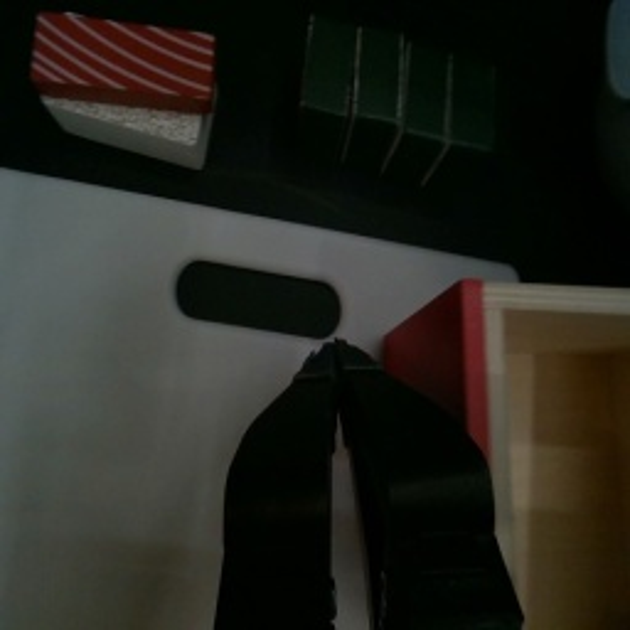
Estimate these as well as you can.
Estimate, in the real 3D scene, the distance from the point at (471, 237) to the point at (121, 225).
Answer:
Close to 0.179 metres.
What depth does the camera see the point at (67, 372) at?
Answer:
0.172 metres.
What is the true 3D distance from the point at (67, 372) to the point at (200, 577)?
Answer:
About 0.091 metres apart.
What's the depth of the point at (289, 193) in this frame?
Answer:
I'd say 0.199 metres.
